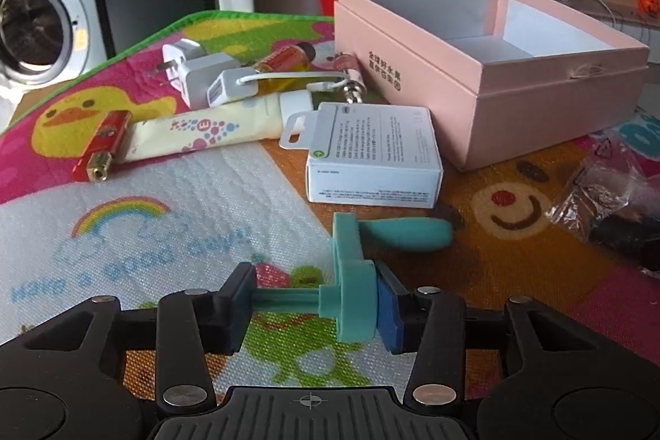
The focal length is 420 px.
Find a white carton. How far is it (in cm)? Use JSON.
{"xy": [373, 152], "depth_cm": 21.5}
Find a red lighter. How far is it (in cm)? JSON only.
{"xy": [103, 145], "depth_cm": 25.3}
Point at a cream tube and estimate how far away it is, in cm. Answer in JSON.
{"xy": [206, 131], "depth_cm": 25.5}
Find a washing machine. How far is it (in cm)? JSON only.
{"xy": [24, 1], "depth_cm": 111.8}
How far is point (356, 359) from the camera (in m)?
0.150
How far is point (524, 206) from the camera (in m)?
0.215
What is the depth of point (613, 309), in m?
0.152
